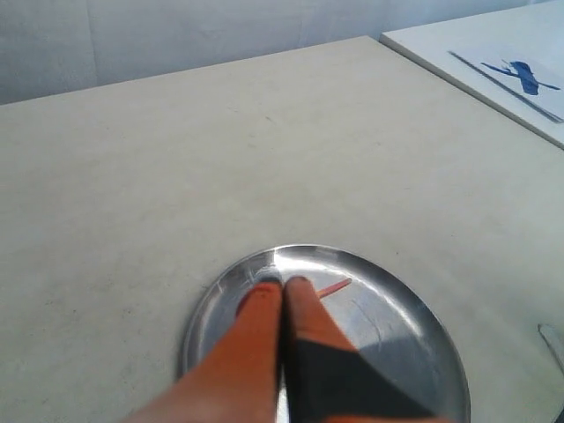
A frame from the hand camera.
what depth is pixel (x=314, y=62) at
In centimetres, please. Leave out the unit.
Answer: 87.5
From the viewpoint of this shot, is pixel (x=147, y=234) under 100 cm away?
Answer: Yes.
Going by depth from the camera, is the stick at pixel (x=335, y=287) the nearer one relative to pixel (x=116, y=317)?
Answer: No.
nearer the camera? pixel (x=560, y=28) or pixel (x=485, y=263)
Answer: pixel (x=485, y=263)
